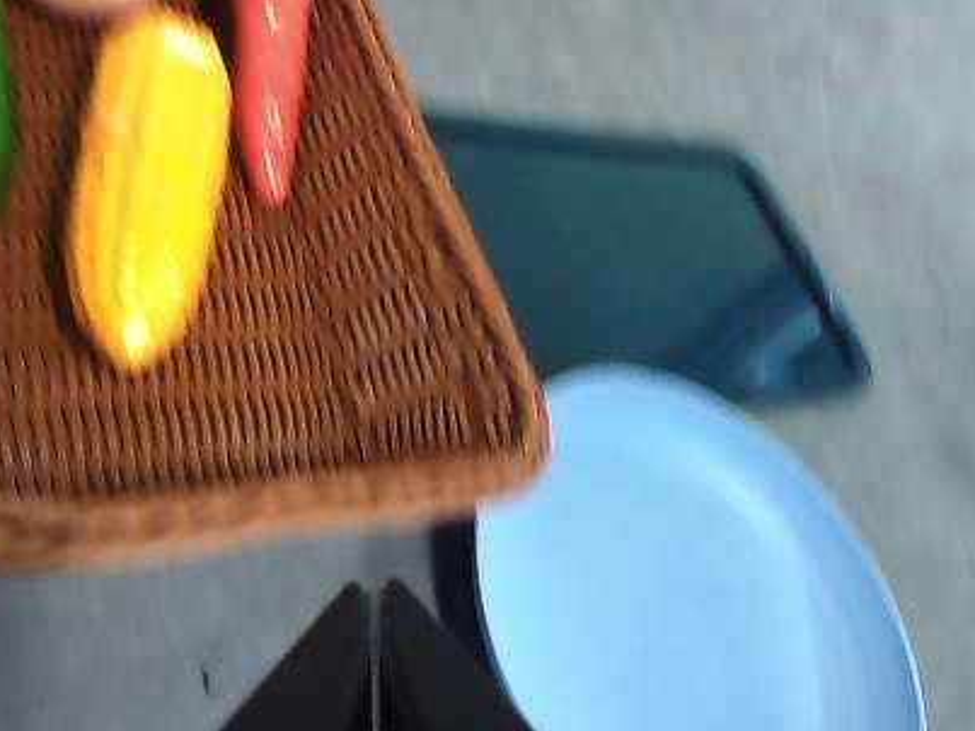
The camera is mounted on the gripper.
In gripper coordinates, the offset from the fingertips to the corn is 7 cm left, 2 cm up and 25 cm forward.
Measured along the approach axis, the fingertips are short of the basket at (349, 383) by 25 cm.
The lateral move that lines the hand up with the basket is 1 cm left.
